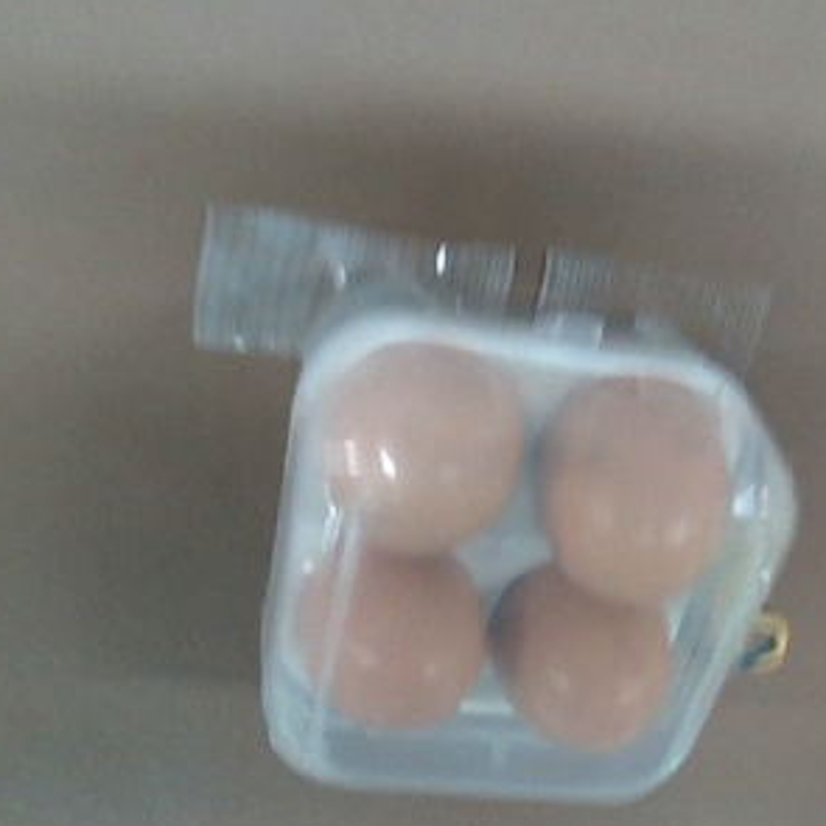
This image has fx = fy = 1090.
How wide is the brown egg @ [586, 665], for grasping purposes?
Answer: 1.7 inches
